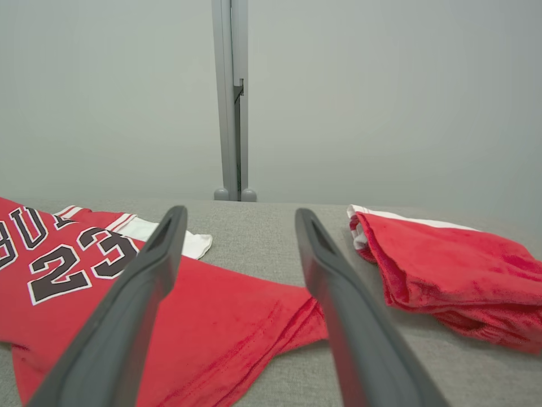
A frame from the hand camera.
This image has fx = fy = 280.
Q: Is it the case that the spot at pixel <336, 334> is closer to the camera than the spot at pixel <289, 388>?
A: yes
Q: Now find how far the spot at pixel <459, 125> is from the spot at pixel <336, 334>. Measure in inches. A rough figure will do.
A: 27
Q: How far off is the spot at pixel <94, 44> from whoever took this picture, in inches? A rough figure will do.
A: 22
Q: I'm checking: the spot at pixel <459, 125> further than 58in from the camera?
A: no
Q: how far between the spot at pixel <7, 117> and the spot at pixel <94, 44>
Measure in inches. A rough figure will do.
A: 13
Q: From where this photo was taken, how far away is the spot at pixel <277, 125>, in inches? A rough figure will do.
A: 25
